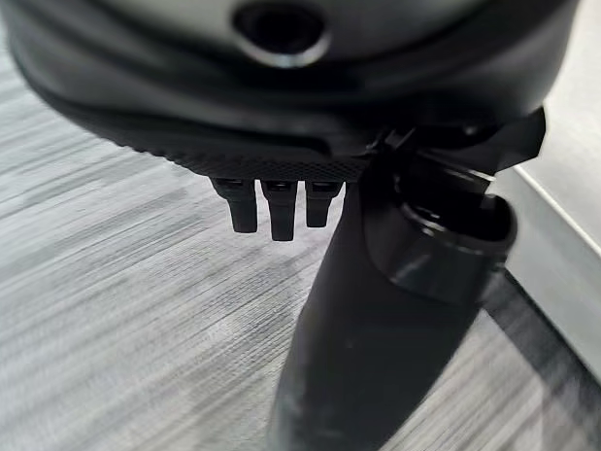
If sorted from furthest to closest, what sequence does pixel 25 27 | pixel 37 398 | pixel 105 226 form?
pixel 105 226 → pixel 37 398 → pixel 25 27

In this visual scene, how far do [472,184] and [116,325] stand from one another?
566 millimetres

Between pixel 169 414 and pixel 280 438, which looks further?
pixel 169 414

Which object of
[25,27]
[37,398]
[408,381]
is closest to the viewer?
[25,27]

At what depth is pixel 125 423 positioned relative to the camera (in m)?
0.433

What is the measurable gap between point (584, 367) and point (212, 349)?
645 millimetres

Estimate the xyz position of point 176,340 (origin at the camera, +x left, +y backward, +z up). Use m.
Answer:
(0.200, -0.482, -0.186)

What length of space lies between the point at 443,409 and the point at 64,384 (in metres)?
0.582

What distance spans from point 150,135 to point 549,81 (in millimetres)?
76

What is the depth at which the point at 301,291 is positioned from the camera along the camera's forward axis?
20.67 inches

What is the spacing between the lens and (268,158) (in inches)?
2.84

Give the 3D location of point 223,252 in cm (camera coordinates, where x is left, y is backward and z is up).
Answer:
(14.0, -54.7, -4.9)

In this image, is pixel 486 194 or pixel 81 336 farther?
pixel 81 336

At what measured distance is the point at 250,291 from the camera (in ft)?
1.709

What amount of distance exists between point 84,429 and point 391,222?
1.877ft

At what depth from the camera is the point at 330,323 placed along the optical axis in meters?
0.077

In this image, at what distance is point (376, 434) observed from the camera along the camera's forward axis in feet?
0.263

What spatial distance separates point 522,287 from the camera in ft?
1.601

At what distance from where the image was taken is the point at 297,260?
1.795ft

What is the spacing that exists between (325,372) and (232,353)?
448mm

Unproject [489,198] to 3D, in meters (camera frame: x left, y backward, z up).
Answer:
(-0.041, -0.062, 0.006)

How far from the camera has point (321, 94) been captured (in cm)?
5.2

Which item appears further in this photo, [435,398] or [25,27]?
[435,398]
